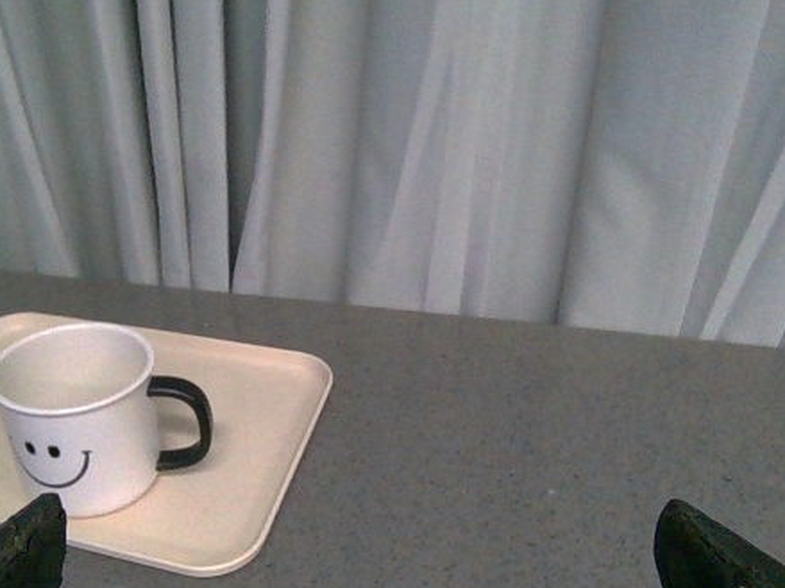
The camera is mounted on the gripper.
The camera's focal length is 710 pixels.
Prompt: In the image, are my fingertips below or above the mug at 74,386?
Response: below

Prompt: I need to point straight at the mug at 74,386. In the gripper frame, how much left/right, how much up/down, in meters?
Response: left by 0.158m and down by 0.178m

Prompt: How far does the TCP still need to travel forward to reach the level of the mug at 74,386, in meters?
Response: roughly 0.315m

